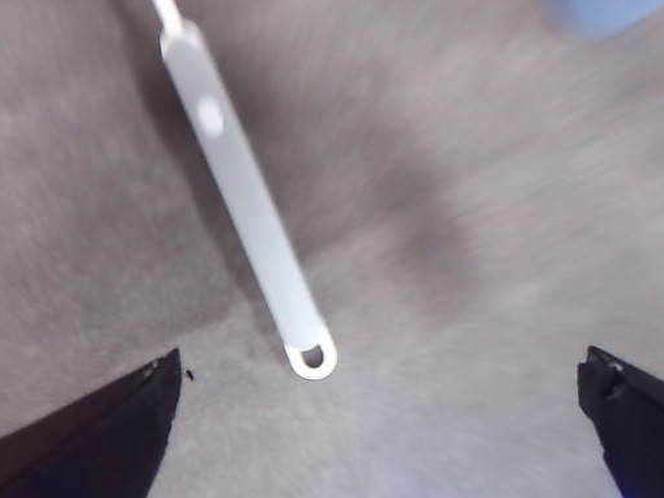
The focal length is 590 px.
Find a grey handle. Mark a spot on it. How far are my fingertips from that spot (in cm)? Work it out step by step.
Where the fingertips would meet: at (383, 369), depth ≈ 13.3 cm
Grey handle: at (247, 216), depth ≈ 26.0 cm
Ahead = object depth − fingertip depth = 26.0 − 13.3 = 12.7 cm
Right of the fingertips ≈ -5.9 cm
Down from the fingertips ≈ -4.1 cm
Straight-line distance = √(ahead² + right² + down²) = √(12.7² + (-5.9)² + (-4.1)²) = 14.6 cm
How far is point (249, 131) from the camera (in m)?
0.285
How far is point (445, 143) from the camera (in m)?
0.301
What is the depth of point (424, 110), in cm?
30.2
